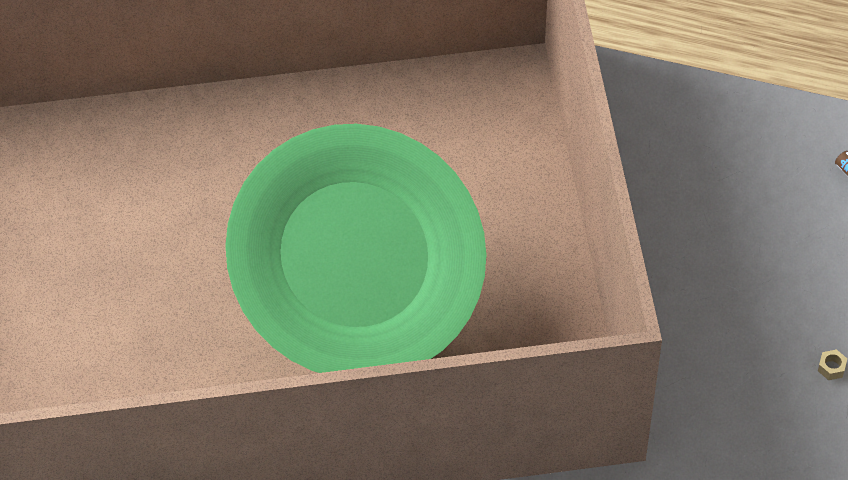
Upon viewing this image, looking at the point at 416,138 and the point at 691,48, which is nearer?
the point at 416,138

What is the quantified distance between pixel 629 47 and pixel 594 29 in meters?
0.05

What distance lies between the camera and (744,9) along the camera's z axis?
3203 mm

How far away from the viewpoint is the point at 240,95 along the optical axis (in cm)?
216.7

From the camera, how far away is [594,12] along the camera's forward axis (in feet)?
10.50

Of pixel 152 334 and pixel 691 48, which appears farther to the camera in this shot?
pixel 691 48

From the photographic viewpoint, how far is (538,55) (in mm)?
2188

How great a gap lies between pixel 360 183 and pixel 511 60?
0.26 metres

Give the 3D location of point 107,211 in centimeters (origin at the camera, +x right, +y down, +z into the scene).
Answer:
(-24.8, -2.2, 210.4)

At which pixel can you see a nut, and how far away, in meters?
(834, 358), 2.027 meters

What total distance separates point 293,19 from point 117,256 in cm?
23.3

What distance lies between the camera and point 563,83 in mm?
2114

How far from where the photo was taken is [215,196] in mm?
2112

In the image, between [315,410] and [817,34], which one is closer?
[315,410]

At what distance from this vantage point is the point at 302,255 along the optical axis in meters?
1.96

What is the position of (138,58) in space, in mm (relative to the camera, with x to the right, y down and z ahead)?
(-226, -144, 2134)

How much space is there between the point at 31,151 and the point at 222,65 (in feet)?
0.55

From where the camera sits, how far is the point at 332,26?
7.010ft
